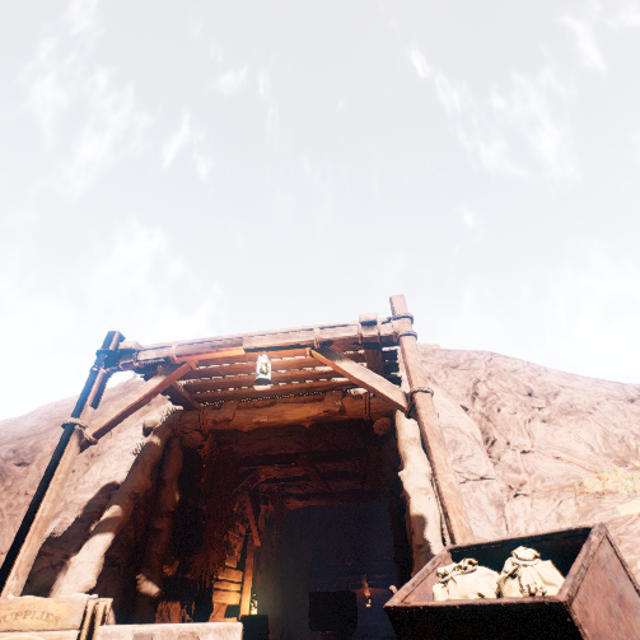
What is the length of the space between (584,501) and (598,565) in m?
2.98

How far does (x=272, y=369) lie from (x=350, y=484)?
7243 millimetres

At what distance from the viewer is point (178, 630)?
310 centimetres

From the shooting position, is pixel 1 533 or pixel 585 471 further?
pixel 1 533

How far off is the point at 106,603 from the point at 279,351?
391cm

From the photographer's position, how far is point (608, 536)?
2.85 m

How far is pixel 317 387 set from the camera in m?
7.74

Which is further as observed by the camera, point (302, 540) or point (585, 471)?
point (302, 540)

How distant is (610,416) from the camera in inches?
273

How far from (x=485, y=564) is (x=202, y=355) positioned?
14.9ft

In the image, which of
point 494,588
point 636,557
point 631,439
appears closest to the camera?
point 494,588

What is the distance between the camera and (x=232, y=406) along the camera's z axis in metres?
8.09

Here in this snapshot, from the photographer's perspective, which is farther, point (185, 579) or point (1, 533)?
point (185, 579)

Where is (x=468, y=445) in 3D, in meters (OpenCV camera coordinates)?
(2.50, 2.16, 6.68)

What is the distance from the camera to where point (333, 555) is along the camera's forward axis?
18.6 metres

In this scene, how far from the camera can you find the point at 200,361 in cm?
703

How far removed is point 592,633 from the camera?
7.30ft

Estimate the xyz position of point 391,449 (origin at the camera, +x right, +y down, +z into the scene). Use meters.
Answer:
(1.55, 2.87, 8.68)

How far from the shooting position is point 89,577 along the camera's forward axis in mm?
5544

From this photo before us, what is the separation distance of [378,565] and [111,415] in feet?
53.5

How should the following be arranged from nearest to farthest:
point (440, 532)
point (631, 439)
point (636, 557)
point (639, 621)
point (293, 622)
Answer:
point (639, 621) < point (636, 557) < point (440, 532) < point (631, 439) < point (293, 622)

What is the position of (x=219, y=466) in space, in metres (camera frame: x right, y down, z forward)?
(-2.09, 3.12, 8.47)

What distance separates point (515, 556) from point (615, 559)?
655 mm
